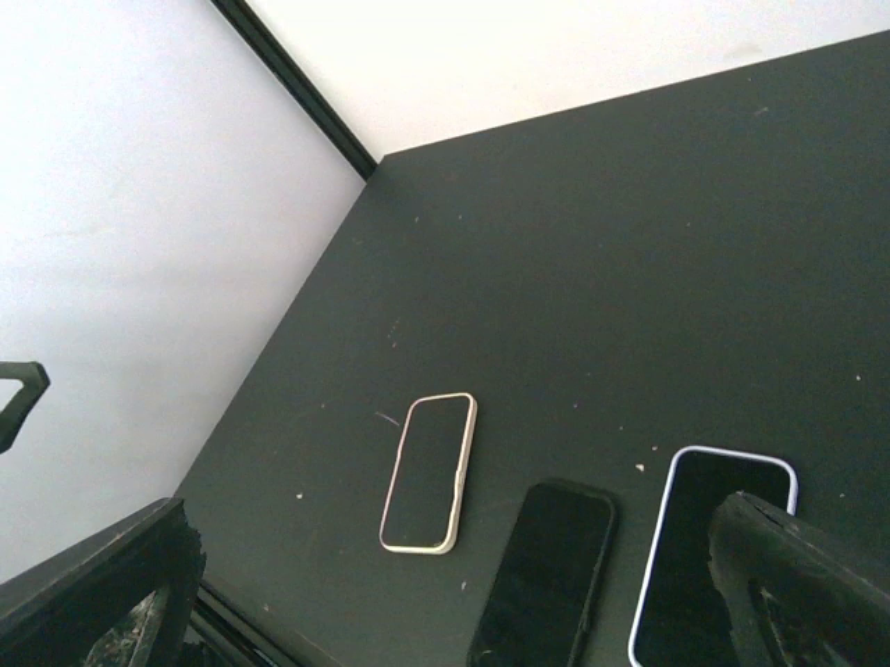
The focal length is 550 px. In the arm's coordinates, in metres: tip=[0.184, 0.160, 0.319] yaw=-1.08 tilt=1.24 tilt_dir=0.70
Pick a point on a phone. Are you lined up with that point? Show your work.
Phone: pixel (536, 617)
Going straight down, the gripper lands: below the picture
Offset right in the picture: about -0.116 m
Offset up in the picture: about 0.067 m
Picture right, in the arm's axes = (cos(yaw), sin(yaw)) = (cos(-1.08), sin(-1.08)) = (0.471, -0.882)
Picture up, in the arm's axes = (-sin(yaw), cos(yaw)) = (0.882, 0.471)
Move = offset right * picture right + offset up * picture up = -0.116 * (0.471, -0.882) + 0.067 * (0.882, 0.471) = (0.004, 0.134) m
Goal = tip + move = (0.184, 0.160) + (0.004, 0.134) = (0.188, 0.294) m
Distance to move = sqrt(0.004^2 + 0.134^2) = 0.134 m
Lined up (within 0.02 m)? 0.134 >= 0.02, so no
